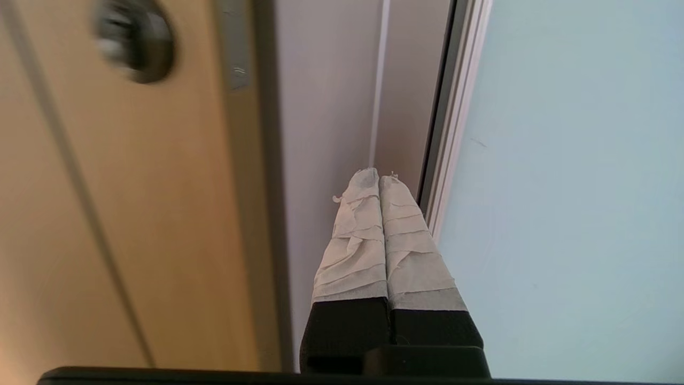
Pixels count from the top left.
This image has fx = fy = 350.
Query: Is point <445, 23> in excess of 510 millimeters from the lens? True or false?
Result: False
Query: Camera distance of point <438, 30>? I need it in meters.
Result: 0.259 meters
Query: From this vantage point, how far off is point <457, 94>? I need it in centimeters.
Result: 28.3 centimeters
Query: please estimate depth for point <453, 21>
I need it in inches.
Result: 10.0 inches
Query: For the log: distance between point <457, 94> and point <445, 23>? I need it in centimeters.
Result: 5.5 centimeters
